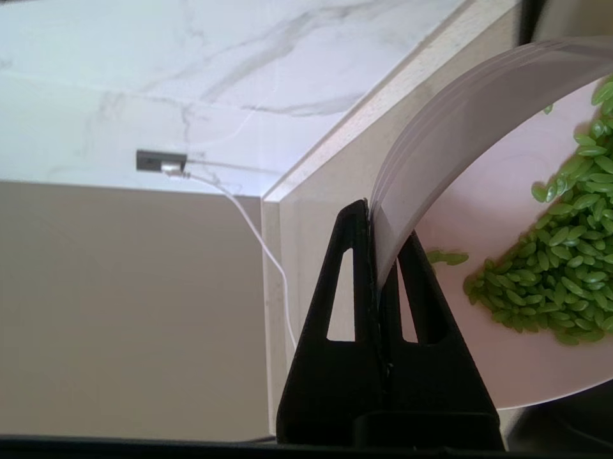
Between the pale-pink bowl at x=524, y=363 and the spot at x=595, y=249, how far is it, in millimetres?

50

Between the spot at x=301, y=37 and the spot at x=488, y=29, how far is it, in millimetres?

200

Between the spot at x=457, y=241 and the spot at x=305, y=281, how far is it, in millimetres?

722

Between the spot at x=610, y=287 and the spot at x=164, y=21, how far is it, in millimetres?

445

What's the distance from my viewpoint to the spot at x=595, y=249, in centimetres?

14.3

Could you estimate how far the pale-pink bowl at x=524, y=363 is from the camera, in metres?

0.155

